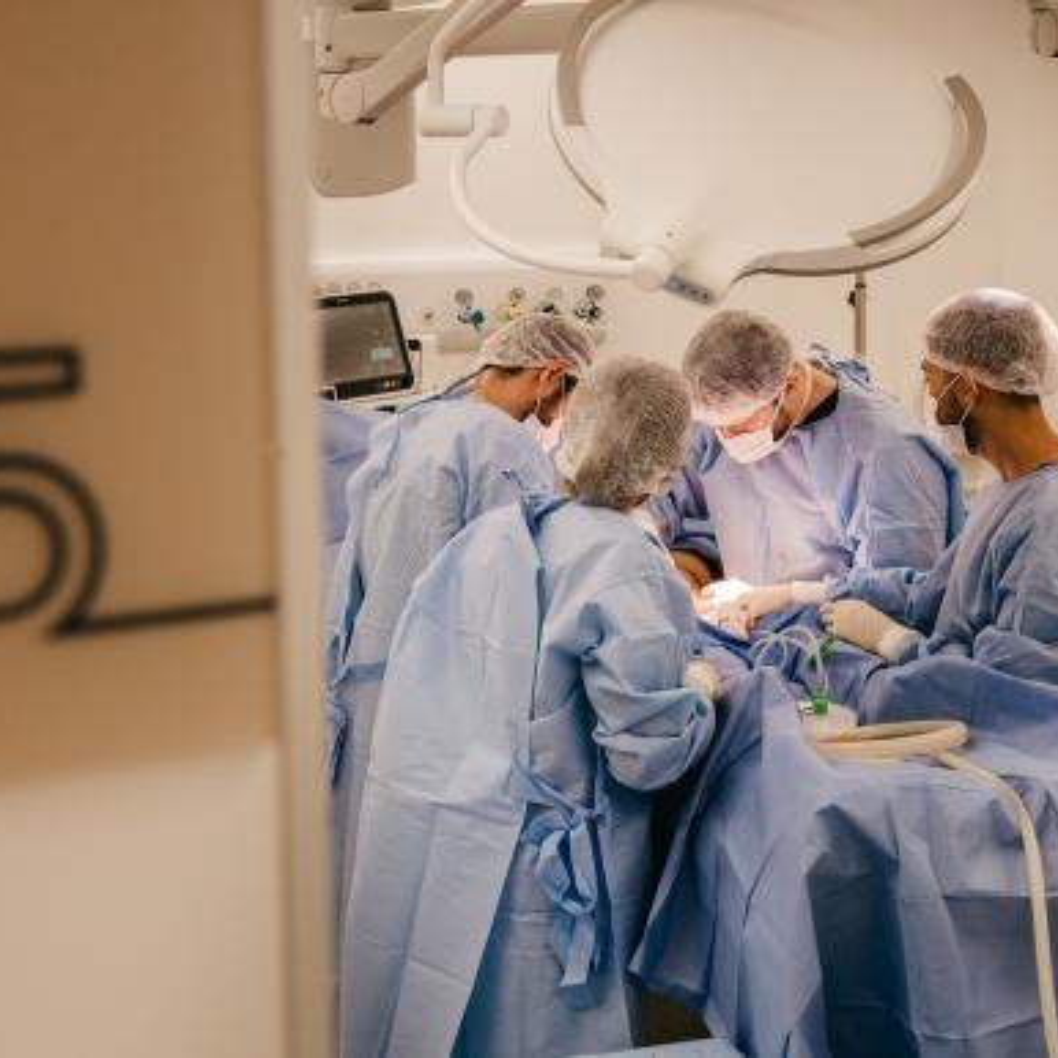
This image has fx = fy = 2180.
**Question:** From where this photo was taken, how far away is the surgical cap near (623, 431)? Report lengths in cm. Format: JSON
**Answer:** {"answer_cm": 352}

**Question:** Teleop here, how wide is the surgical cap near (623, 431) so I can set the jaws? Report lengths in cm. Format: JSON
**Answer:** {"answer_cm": 21}

